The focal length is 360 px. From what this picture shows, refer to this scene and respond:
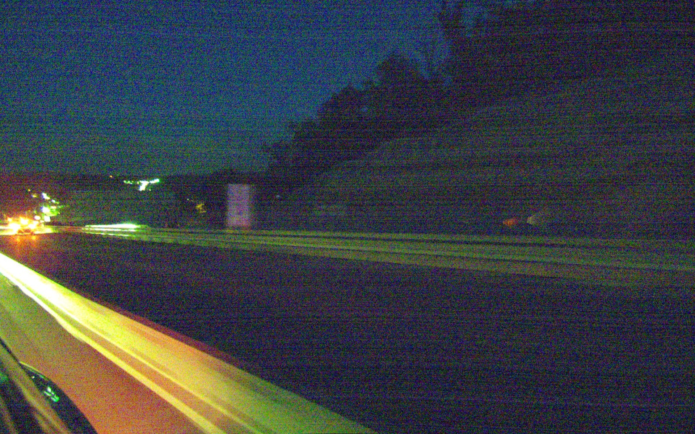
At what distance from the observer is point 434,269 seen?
10013mm

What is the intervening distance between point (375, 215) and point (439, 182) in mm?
11187

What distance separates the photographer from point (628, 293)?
21.6ft

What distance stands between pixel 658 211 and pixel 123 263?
4488cm

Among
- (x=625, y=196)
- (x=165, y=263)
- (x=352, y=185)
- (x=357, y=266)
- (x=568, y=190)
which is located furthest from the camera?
(x=352, y=185)

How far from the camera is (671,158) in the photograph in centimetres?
3530

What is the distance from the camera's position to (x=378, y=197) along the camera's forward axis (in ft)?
186

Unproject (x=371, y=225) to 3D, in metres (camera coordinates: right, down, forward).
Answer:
(4.32, 1.33, 52.23)

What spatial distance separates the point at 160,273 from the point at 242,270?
2323 millimetres

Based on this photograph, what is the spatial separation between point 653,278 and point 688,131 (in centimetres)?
3961

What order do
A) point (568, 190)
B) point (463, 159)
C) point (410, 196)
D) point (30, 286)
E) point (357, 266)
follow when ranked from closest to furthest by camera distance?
point (30, 286), point (357, 266), point (568, 190), point (463, 159), point (410, 196)

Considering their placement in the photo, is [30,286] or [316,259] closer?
[30,286]

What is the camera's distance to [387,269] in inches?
398

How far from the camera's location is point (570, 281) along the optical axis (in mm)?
7730

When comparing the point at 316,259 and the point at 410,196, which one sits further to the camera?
the point at 410,196

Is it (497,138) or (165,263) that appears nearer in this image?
(165,263)

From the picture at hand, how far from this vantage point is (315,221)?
59.8 meters

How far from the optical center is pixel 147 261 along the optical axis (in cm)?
1382

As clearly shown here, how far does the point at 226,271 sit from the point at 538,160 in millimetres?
42551

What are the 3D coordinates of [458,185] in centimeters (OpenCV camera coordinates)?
(1572, -394, 4874)

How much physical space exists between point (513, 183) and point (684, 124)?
52.3 ft

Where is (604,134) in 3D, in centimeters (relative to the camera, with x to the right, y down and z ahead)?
(2882, -867, 3964)

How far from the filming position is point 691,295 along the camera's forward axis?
624 centimetres
